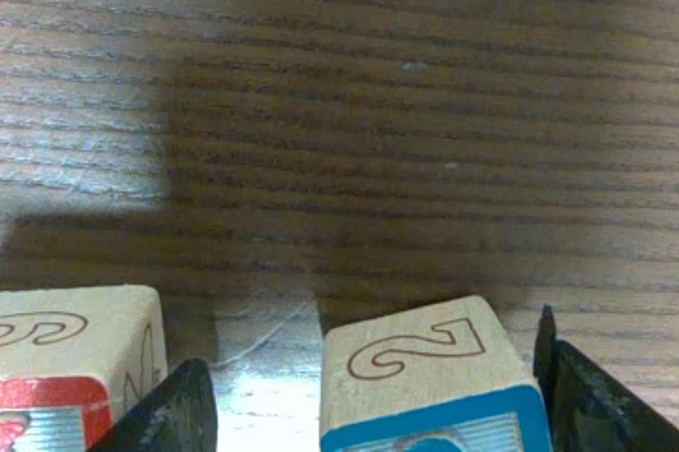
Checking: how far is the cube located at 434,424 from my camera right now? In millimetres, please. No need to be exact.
77 millimetres.
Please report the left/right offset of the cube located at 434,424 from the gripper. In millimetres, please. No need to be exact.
9 millimetres to the right.
